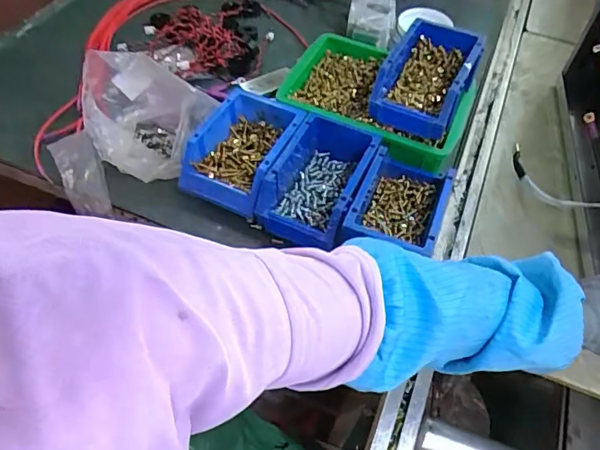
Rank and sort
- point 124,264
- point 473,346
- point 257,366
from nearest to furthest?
point 124,264 → point 257,366 → point 473,346

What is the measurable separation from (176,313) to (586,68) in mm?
843

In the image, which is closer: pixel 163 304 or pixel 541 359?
pixel 163 304

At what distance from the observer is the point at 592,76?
2.496 ft

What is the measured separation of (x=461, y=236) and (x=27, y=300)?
0.556 meters

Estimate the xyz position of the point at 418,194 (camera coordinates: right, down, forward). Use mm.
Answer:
(156, -40, 601)

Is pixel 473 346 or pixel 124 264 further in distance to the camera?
pixel 473 346

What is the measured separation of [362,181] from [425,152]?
11.0 centimetres

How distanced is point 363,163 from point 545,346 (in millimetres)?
301

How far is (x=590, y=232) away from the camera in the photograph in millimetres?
619

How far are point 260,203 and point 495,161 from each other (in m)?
0.385

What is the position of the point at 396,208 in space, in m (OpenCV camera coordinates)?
(0.125, -0.021, 0.588)

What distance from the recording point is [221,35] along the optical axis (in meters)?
0.755

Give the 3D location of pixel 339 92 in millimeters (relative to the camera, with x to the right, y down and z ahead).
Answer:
(61, -197, 695)

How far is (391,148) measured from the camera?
0.611 metres

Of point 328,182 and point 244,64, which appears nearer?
point 328,182

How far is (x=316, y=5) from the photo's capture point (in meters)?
0.914

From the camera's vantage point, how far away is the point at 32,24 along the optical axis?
2.673ft

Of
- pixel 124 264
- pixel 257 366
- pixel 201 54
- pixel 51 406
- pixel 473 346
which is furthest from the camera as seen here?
pixel 201 54

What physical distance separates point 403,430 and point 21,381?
408mm

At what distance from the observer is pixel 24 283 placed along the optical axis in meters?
0.168

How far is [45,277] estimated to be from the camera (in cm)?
17.1

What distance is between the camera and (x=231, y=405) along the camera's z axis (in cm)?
23.9
